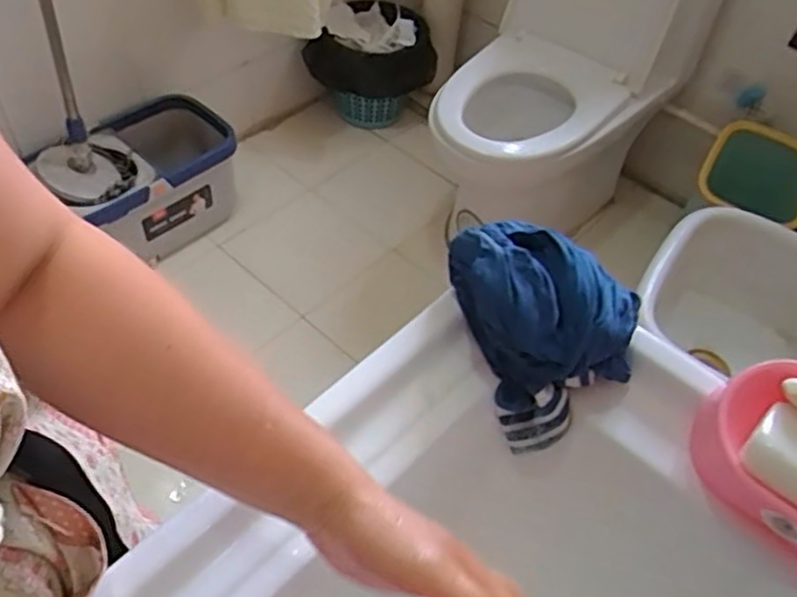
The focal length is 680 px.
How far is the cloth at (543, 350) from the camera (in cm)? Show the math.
Endpoints: (520, 221), (520, 452)
Actual size ≈ 18.5 cm
Apparent size = 452 - 221 = 231 px
Depth = focal length * actual size / apparent size = 680 * 18.5 / 231 = 54.5 cm
